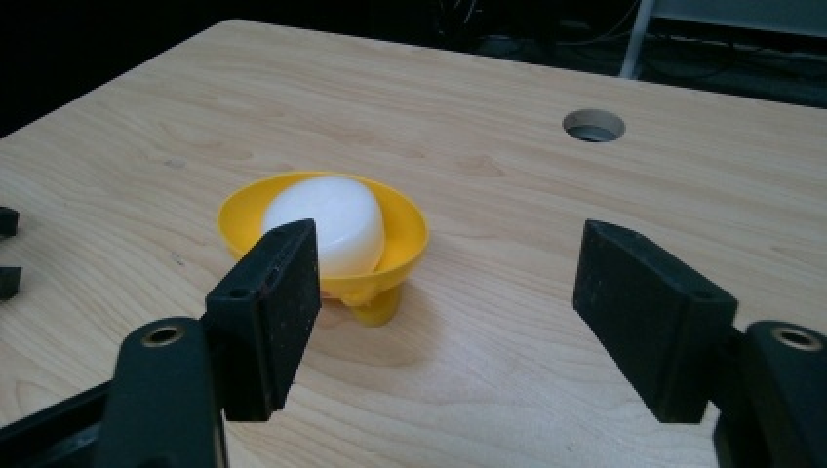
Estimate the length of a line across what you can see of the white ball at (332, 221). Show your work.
Actual span ≈ 6.4 cm
Endpoints: (289, 189), (379, 258)
Span in the image = √((379 − 289)² + (258 − 189)²) = 113 px
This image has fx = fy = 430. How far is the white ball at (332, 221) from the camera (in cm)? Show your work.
Depth = focal length × actual span ÷ span in the image = 430 × 6.4 ÷ 113 = 24.4 cm
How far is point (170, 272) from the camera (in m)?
0.294
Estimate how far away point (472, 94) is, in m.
0.407
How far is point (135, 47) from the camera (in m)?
0.730
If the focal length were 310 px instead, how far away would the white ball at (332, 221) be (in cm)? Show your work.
Depth = focal length × actual span ÷ span in the image = 310 × 6.4 ÷ 113 = 17.6 cm
